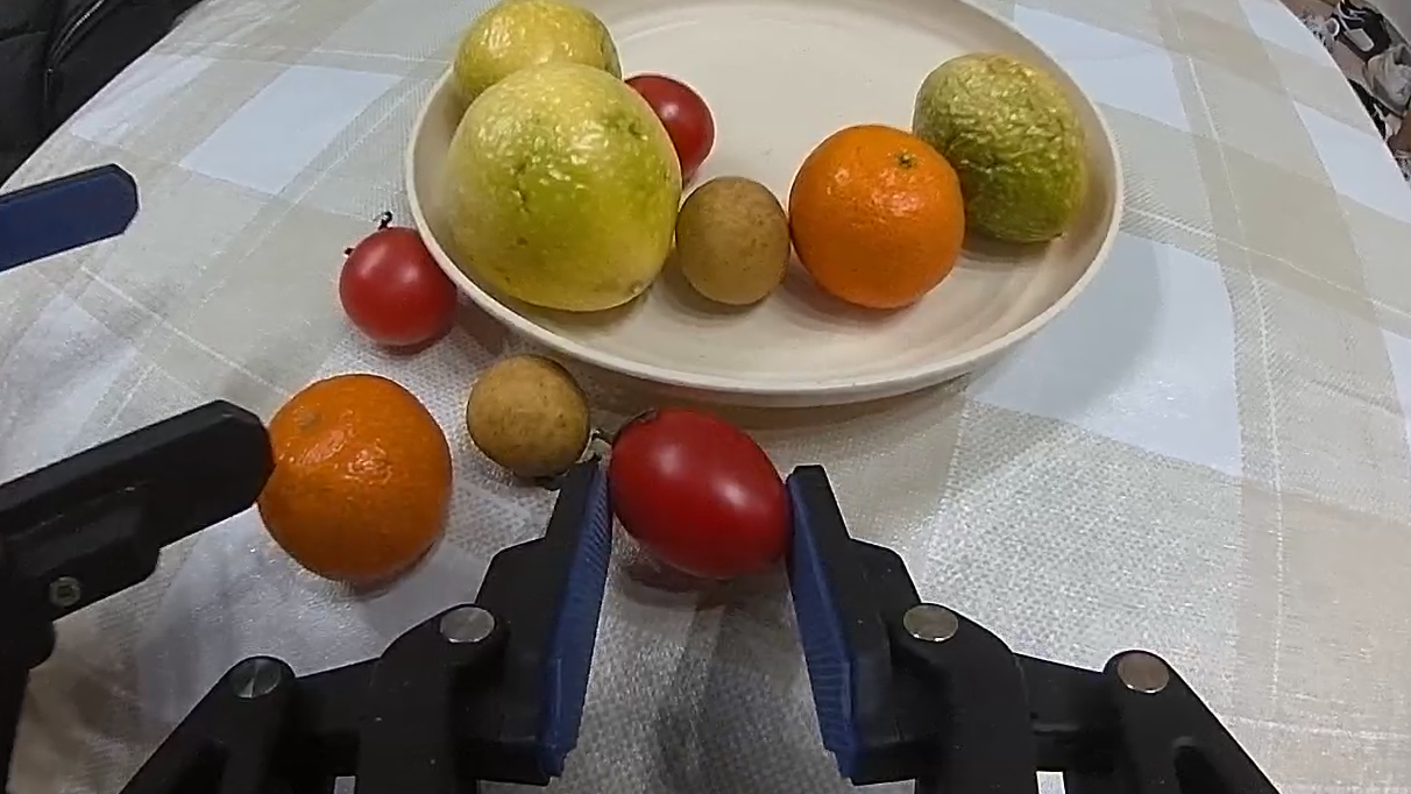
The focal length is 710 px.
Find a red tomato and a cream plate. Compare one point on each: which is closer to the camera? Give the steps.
Red tomato: pixel (695, 490), depth ≈ 11.0 cm
Cream plate: pixel (799, 49), depth ≈ 23.9 cm
Comparison: 11.0 < 23.9
Answer: red tomato
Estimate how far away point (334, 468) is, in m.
0.11
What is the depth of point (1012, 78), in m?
0.15
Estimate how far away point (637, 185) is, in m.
0.14
